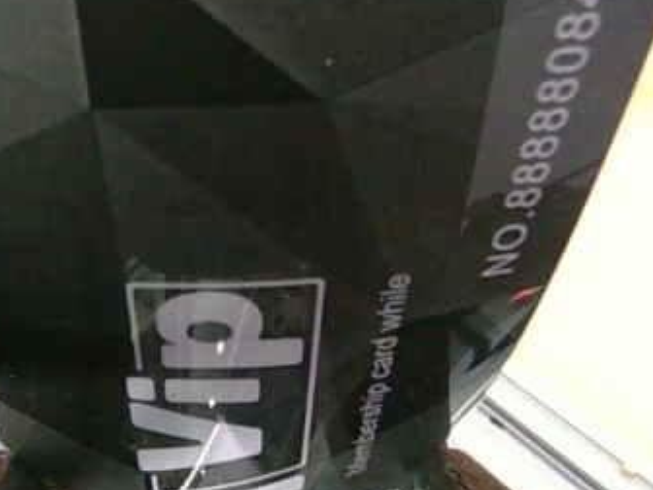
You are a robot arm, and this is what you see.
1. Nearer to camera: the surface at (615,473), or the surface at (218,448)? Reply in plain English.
Going with the surface at (218,448).
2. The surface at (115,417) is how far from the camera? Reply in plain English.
Approximately 6.8 cm.
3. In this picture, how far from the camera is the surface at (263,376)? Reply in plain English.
Roughly 6.3 cm from the viewpoint.
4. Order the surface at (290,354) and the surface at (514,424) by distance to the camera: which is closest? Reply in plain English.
The surface at (290,354), I think.
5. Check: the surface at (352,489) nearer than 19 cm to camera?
yes
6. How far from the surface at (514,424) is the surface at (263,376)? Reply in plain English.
They're about 28.8 cm apart.
